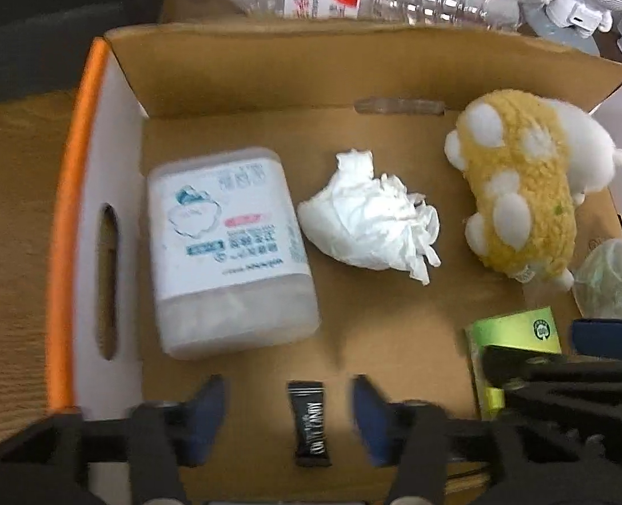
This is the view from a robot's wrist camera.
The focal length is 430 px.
Of the orange-rimmed cardboard box at (75, 217) and the crumpled white tissue at (372, 223), the one with the larger depth is the crumpled white tissue.
Seen from the camera, the wipes pack at (226, 252) lies at a depth of 165 mm.
From the camera's viewpoint, the closer of the point at (450, 411) and the point at (418, 116) is the point at (450, 411).
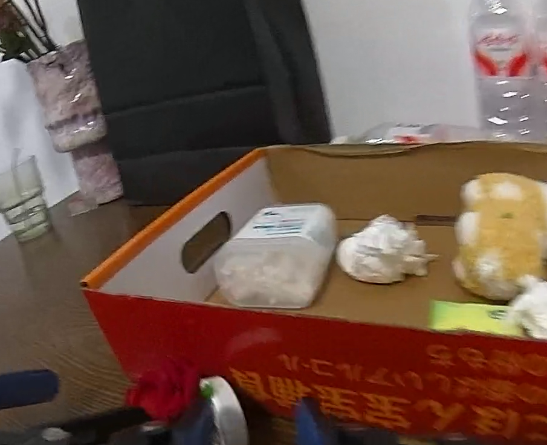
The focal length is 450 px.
Of the point at (465, 432) and the point at (156, 201), the one with the larger depth is the point at (156, 201).
Seen from the camera, the point at (298, 235) lies at a depth of 286 mm.
From the camera's viewpoint, the closer of the small lidded jar at (228, 424) and the point at (193, 118) is the small lidded jar at (228, 424).
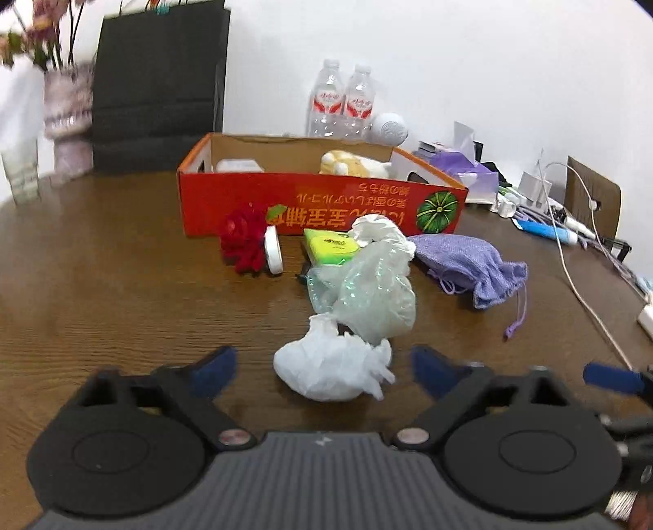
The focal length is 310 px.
Of the red cardboard box at (318, 208) and the green packet at (331, 247), the one with the larger depth is the red cardboard box.
Seen from the camera, the small white lid at (274, 249) lies at a depth of 234 mm.
From the camera's viewpoint, the closer of the crumpled white tissue wad at (331, 367) and the dark wooden worktop at (102, 285) is the crumpled white tissue wad.
